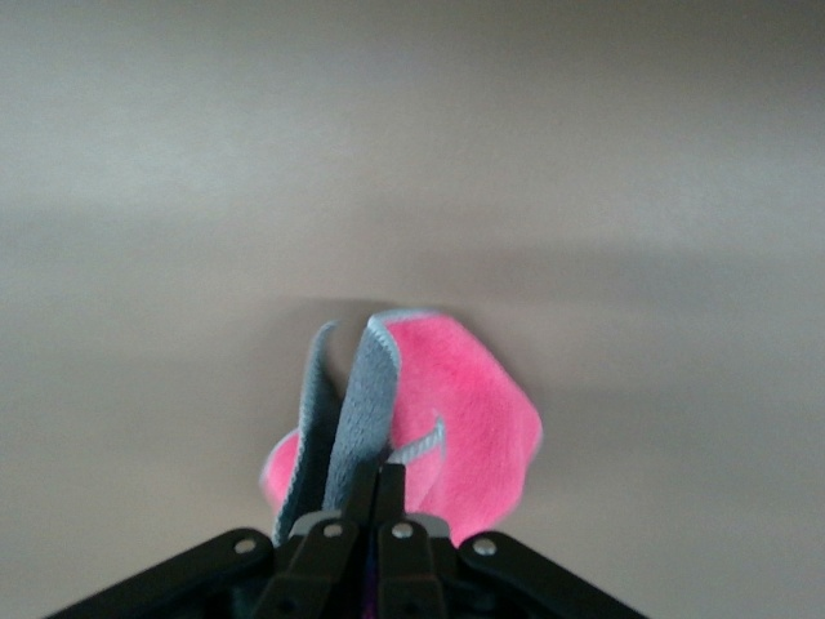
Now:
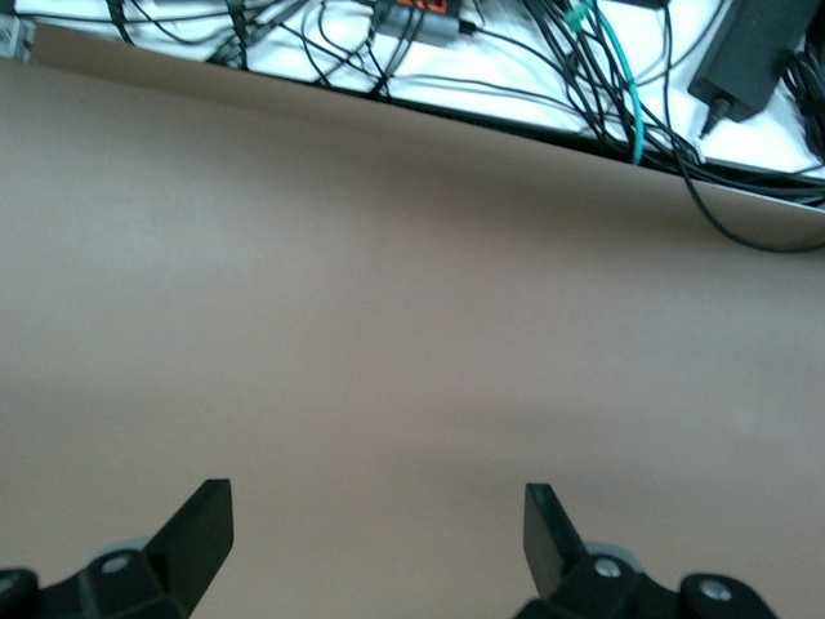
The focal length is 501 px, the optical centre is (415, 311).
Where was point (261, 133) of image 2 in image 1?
out of view
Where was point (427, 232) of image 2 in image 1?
[480, 94]
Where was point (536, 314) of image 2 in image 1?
[721, 247]
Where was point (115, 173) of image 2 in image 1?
out of view
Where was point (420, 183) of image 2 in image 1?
out of view
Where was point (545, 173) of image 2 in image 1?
out of view
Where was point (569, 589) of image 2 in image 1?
on the gripper
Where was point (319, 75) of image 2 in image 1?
out of view
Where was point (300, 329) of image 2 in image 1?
[249, 321]
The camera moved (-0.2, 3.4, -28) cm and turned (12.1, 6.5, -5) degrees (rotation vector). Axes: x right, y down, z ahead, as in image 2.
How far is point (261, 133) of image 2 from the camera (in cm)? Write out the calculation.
In image 1: out of view, so can't triangulate
Estimated depth ≈ 54.0 cm
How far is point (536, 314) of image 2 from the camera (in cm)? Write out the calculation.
In image 1: (721, 247)
Lens distortion: small
Corrected for the turn = (721, 247) rotated by (-12.1, -6.5, 5) degrees = (647, 377)
Shift in x = 647 − 536 = 111 px
Pixels from centre = 647 − 415 = 232 px
Depth = (focal length × move right − pixels from centre × move ahead) / shift = (501 × (-0.2) − 232 × (-28)) / 111 = (-100.2 − (-6496)) / 111 = 6395.8 / 111 = 57.6 cm
